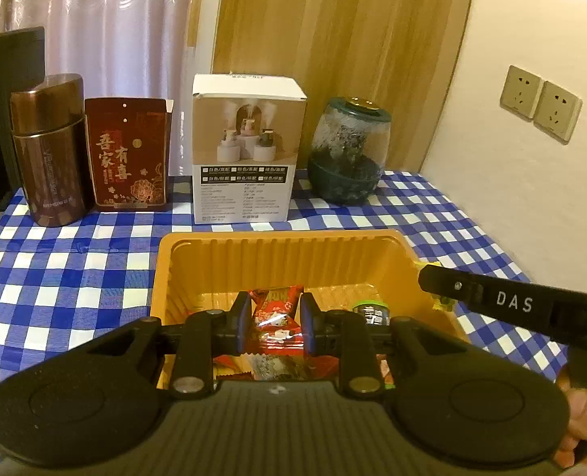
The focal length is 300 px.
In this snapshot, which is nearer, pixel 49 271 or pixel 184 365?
pixel 184 365

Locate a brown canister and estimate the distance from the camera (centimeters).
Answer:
[47, 152], 26.9 centimeters

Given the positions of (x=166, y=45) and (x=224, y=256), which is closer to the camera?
(x=224, y=256)

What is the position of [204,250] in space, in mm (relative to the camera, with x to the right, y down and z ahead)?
(-90, 13, 295)

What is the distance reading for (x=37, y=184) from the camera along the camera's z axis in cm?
28.0

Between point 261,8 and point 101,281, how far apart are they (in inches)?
17.01

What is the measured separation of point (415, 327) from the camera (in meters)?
0.090

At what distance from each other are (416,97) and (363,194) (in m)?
0.273

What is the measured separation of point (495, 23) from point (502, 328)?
1.905 ft

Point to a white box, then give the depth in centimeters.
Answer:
(245,152), 35.2 centimeters

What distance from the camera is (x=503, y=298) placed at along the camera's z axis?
114 mm

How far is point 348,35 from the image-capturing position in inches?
16.48

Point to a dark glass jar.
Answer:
(347, 152)

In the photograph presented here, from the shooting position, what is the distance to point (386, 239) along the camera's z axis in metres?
0.349

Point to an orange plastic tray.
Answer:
(285, 253)

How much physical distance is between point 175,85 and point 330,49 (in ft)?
3.010

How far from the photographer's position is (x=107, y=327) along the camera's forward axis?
249 mm

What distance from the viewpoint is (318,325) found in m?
0.104

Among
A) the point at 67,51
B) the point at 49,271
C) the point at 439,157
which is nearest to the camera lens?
the point at 49,271

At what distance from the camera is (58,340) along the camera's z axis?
216 millimetres

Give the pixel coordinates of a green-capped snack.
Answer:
(372, 313)

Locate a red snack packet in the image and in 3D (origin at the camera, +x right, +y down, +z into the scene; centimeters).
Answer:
[275, 317], at (-0.9, 4.0, 14.6)

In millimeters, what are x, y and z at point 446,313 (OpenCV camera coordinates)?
(152, 76, 265)
